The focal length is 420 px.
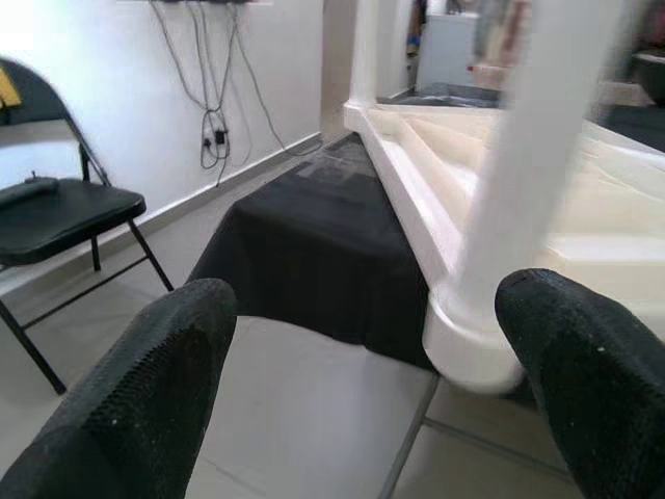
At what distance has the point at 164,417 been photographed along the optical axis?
0.216 ft

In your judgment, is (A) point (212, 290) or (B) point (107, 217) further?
(B) point (107, 217)

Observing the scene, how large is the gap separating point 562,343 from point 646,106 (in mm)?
1106

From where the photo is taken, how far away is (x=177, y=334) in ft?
0.237

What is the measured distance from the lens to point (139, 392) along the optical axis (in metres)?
0.062

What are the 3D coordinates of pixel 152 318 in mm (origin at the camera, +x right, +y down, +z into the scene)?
(-33, 13, 75)

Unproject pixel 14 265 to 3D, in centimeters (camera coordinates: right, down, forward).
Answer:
(-69.0, 3.9, 89.5)

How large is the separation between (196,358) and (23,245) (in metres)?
1.041

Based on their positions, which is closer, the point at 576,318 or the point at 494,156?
the point at 576,318

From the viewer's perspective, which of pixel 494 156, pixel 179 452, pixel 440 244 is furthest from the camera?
pixel 440 244

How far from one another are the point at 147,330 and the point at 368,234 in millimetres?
331

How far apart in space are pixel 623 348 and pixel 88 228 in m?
1.130

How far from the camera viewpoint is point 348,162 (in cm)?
55.1

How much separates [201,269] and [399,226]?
0.211 m

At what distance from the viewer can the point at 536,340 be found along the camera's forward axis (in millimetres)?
84

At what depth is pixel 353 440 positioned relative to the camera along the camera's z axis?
94.1cm

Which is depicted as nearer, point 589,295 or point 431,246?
point 589,295

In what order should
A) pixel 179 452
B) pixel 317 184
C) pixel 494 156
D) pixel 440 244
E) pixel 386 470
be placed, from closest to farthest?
1. pixel 179 452
2. pixel 494 156
3. pixel 440 244
4. pixel 317 184
5. pixel 386 470

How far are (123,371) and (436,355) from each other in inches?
8.90

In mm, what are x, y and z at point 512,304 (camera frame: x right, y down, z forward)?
(40, 13, 95)

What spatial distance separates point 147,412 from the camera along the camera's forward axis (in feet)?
0.204

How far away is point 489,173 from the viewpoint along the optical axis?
0.208 meters

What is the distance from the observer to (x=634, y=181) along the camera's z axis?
0.420 m
